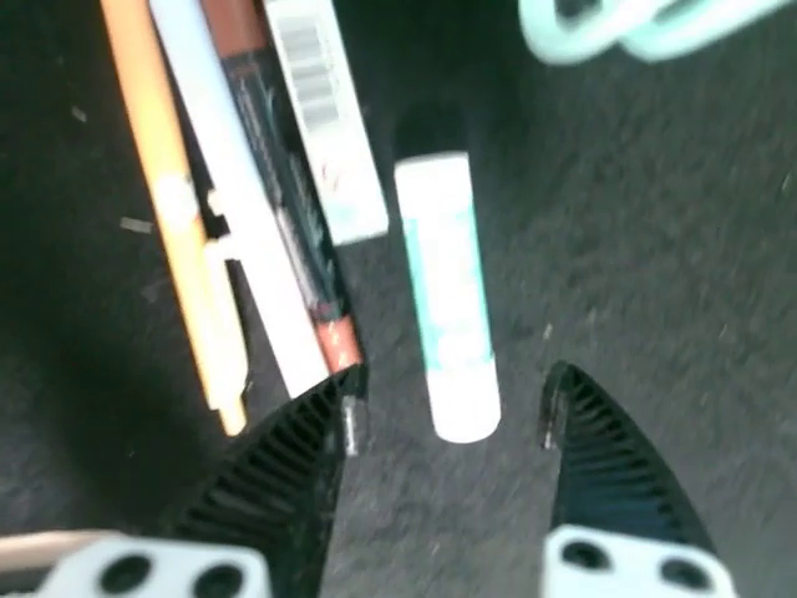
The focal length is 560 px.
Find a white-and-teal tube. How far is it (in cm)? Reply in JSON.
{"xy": [448, 287], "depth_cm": 16.5}
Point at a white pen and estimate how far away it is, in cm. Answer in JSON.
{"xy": [237, 212], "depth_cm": 16.0}
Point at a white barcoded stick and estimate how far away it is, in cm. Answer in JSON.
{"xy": [326, 112], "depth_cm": 15.6}
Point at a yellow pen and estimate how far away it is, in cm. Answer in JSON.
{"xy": [176, 212], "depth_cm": 15.9}
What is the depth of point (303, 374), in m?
0.175
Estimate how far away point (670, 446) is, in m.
0.199
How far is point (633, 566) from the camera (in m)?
0.072
